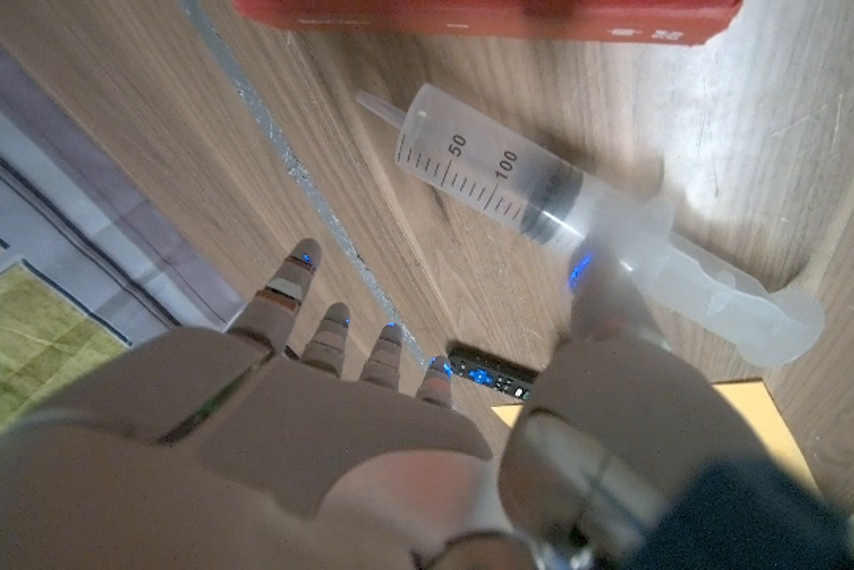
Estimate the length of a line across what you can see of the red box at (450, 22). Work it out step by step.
Physical size ≈ 22.7 cm
Edge pixels: (263, 22), (729, 22)
Apparent size = 729 - 263 = 466 px
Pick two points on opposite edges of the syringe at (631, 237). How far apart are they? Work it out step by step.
Physical size ≈ 26.6 cm
Edge pixels: (403, 110), (814, 340)
Apparent size = sqrt((814 - 403)^2 + (340 - 110)^2) = 471 px
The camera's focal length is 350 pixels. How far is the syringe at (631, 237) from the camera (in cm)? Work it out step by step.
Distance = focal length * physical size / apparent size = 350 * 26.6 / 471 = 19.8 cm
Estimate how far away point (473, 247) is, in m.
0.304
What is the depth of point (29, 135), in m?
0.345
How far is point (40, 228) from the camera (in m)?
0.347
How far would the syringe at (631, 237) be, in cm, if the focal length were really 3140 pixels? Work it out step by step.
Distance = focal length * physical size / apparent size = 3140 * 26.6 / 471 = 177.3 cm
